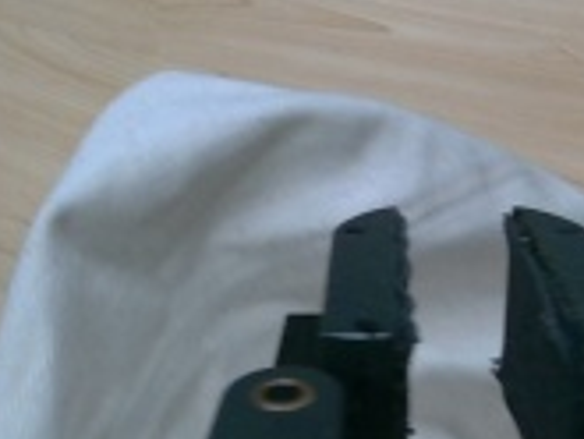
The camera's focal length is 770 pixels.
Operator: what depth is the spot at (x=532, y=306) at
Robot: About 0.088 m
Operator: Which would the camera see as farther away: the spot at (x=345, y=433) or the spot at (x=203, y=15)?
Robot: The spot at (x=203, y=15)
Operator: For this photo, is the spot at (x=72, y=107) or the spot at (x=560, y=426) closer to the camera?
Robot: The spot at (x=560, y=426)
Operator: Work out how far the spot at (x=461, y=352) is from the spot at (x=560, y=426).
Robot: About 0.130 m
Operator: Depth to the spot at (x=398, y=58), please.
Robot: About 0.317 m
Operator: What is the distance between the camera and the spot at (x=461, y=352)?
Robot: About 0.204 m
